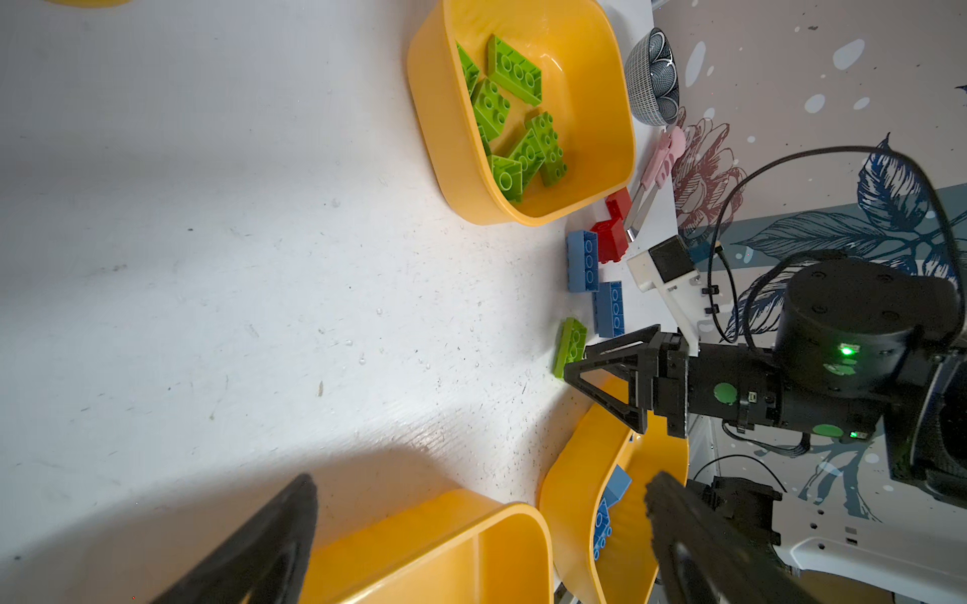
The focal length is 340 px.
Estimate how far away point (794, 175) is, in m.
0.560
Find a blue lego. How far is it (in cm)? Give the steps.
Location: (582, 240)
Edge pixels: (581, 231), (583, 291)
Size in the image = √((583 - 581)² + (291 - 231)²) = 60 px
Actual size ≈ 6.2 cm
Distance from the camera = focal length × actual size / size in the image = 340 × 6.2 / 60 = 35.1 cm
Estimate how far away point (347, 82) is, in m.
0.220
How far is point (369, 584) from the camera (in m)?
0.153
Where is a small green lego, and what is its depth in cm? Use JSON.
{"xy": [491, 107], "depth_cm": 27.0}
